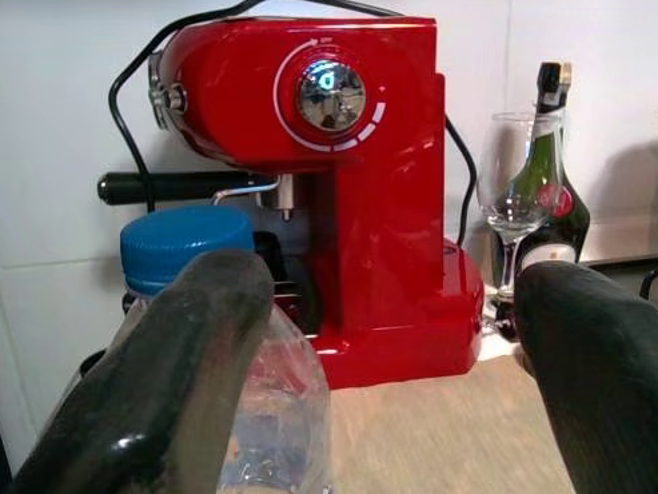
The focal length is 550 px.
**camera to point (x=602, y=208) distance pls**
687 mm

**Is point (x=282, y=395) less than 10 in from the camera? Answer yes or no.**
yes

